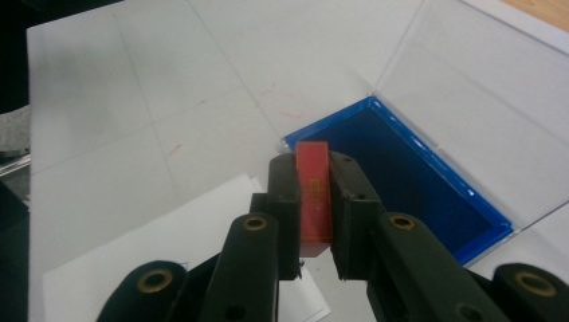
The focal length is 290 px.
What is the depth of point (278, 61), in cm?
29.6
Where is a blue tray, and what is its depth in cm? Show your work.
Pixel: (422, 189)
Opposite edges: (327, 118), (502, 237)
Span in pixels = √((502 - 327)² + (237 - 118)²) = 212 px
Real span ≈ 13.4 cm
Depth = focal length × real span / span in pixels = 290 × 13.4 / 212 = 18.3 cm
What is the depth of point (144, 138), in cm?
25.4
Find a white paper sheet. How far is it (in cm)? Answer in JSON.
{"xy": [180, 238], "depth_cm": 19.9}
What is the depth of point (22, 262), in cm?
23.4
